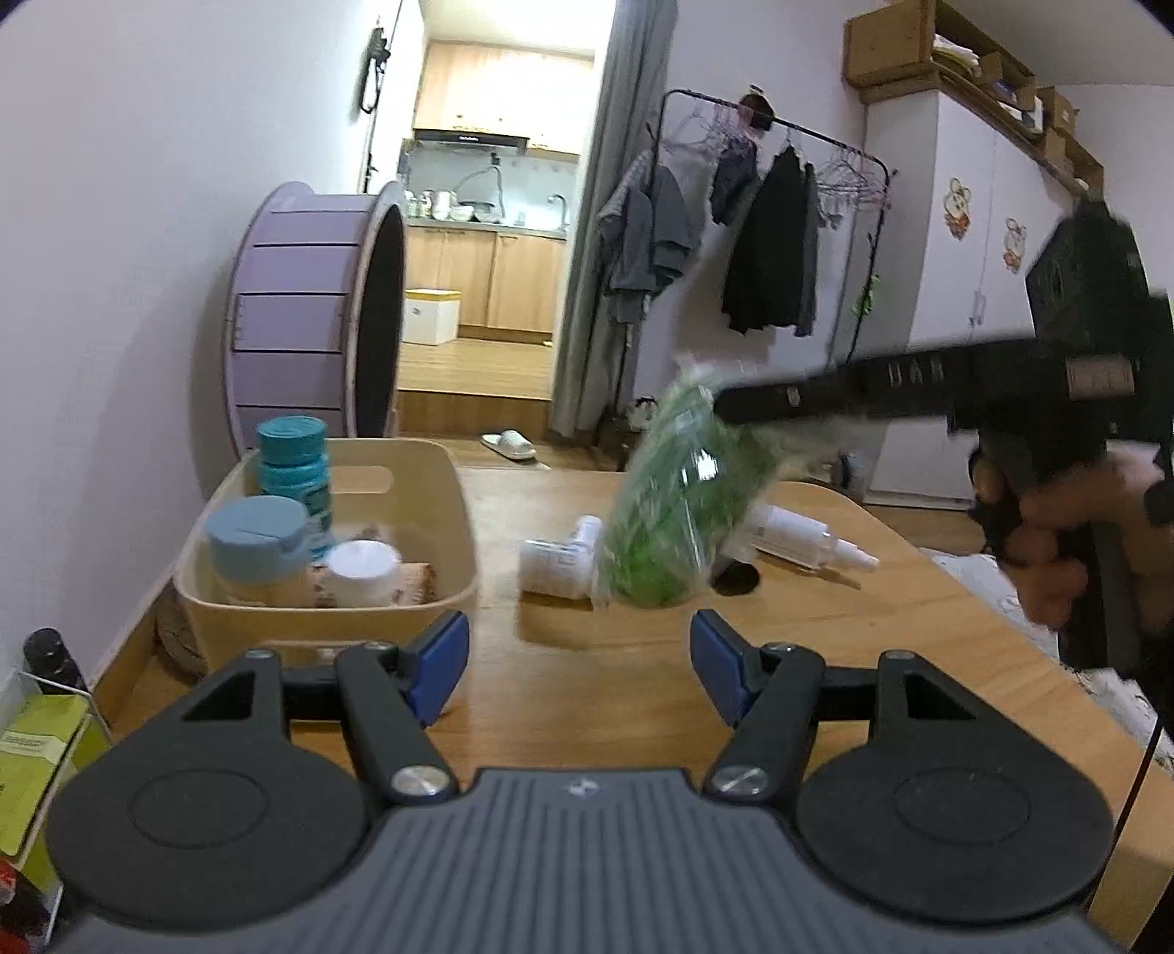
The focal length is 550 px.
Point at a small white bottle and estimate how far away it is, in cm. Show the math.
Position in the image: (789, 534)
Edges: (803, 566), (820, 522)
Apparent size = sqrt((820 - 803)^2 + (566 - 522)^2) = 47 px
Real size: about 3.7 cm
Distance from the camera = focal length * real size / apparent size = 550 * 3.7 / 47 = 43.3 cm
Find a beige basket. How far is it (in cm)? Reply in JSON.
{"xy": [401, 485], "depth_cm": 36.7}
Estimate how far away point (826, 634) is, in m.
0.334
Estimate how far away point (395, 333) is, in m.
1.625
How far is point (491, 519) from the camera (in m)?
0.427
